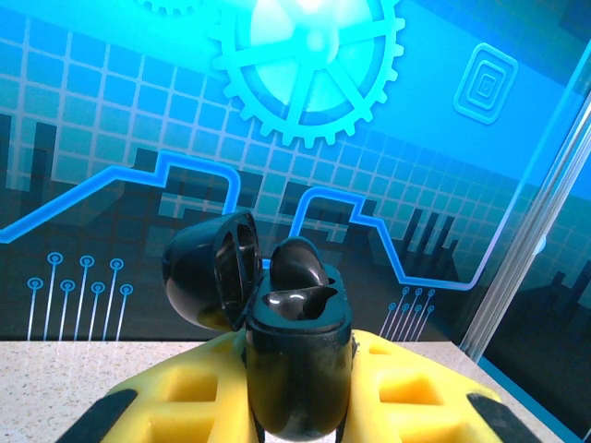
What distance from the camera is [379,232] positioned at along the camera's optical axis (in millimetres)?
657

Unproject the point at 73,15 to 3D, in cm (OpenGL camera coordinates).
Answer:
(-24.2, 22.4, -38.8)

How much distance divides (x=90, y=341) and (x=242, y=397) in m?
0.553

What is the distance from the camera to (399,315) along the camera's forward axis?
75.6 cm

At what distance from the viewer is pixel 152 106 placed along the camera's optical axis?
0.448 m

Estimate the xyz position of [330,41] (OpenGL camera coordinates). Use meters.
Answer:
(0.049, 0.251, -0.501)

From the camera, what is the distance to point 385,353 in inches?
3.00

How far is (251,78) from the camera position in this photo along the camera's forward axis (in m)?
0.480

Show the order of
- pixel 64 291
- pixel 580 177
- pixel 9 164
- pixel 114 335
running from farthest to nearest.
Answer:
pixel 580 177, pixel 114 335, pixel 64 291, pixel 9 164

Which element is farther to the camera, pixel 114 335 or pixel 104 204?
pixel 114 335

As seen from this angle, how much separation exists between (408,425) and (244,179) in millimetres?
488

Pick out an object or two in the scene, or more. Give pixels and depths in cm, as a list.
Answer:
- black charging case (300,355): 6.2 cm

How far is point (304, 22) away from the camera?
18.86 inches

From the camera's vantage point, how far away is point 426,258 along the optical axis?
28.57 inches

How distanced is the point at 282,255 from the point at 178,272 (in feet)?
0.075

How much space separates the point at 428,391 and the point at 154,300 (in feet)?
1.764

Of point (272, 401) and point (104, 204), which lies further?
point (104, 204)

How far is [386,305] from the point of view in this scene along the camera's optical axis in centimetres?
73.1
